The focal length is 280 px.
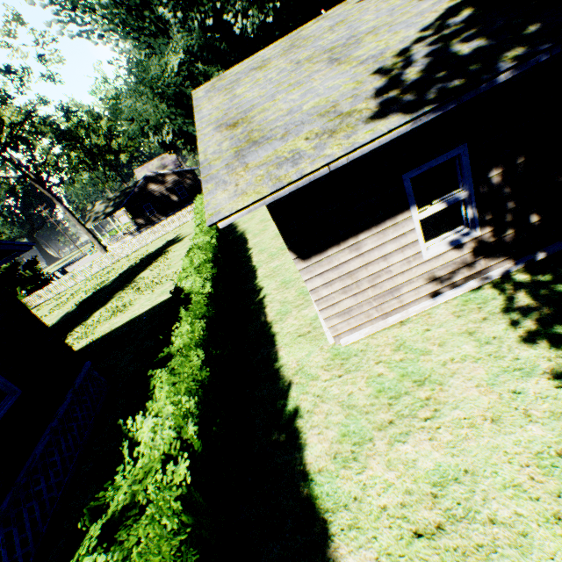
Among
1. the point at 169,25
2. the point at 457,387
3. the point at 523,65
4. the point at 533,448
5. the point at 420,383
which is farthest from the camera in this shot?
the point at 169,25

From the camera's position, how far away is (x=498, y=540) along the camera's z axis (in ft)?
8.98

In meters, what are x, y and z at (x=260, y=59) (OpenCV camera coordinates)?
(-0.52, -5.60, 7.10)

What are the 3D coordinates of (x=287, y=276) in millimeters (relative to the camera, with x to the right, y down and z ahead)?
(222, -162, 9453)

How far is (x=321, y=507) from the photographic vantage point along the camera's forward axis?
362 cm

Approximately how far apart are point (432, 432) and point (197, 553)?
307 cm

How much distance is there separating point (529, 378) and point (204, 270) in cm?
721

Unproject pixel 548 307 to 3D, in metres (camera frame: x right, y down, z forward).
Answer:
(4.22, 0.42, 4.43)

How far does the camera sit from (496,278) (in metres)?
5.36

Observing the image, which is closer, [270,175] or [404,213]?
[270,175]

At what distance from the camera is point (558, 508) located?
2729 mm

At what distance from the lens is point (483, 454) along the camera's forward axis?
3.32 meters

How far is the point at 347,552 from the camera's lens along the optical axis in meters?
3.16

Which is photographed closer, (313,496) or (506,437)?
(506,437)

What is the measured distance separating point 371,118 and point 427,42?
6.02 ft

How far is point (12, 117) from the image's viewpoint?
21750mm

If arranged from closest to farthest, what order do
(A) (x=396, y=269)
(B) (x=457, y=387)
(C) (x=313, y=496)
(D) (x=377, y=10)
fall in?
(C) (x=313, y=496), (B) (x=457, y=387), (A) (x=396, y=269), (D) (x=377, y=10)

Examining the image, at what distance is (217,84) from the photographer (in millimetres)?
7219

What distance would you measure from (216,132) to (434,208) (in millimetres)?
3915

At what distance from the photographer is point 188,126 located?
38438 millimetres

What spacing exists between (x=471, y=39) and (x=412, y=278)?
338 centimetres

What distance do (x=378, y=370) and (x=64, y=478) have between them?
698 cm

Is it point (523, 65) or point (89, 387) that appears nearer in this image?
point (523, 65)
